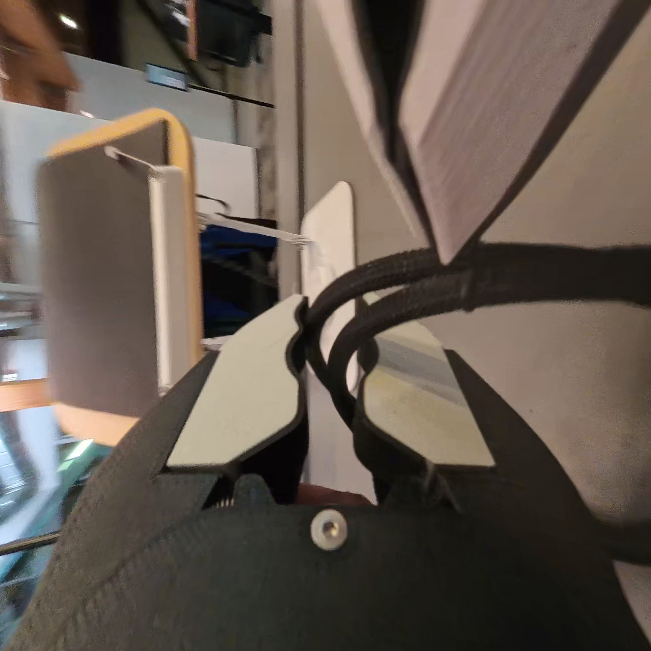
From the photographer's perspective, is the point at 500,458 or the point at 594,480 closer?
the point at 500,458

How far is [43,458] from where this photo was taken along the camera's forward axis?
332.4 cm

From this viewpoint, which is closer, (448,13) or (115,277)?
(448,13)

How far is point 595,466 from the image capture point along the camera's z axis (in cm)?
12.0

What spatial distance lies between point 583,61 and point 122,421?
399mm

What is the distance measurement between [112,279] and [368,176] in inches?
10.93

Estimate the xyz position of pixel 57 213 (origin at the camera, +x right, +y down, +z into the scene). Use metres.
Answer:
(-0.312, -0.132, 0.356)

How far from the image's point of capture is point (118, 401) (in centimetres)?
32.1

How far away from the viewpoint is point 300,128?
450 millimetres

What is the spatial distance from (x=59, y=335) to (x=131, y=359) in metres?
0.144

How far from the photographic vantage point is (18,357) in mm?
3223

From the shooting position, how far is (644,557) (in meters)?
0.107

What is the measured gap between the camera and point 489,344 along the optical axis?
16.4 centimetres

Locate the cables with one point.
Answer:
(381, 273)

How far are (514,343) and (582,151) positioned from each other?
0.282 feet

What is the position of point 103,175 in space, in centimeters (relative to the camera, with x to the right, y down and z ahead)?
(-23.0, -15.7, 31.5)

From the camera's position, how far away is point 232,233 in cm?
187.1

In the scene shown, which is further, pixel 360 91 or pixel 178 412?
pixel 178 412
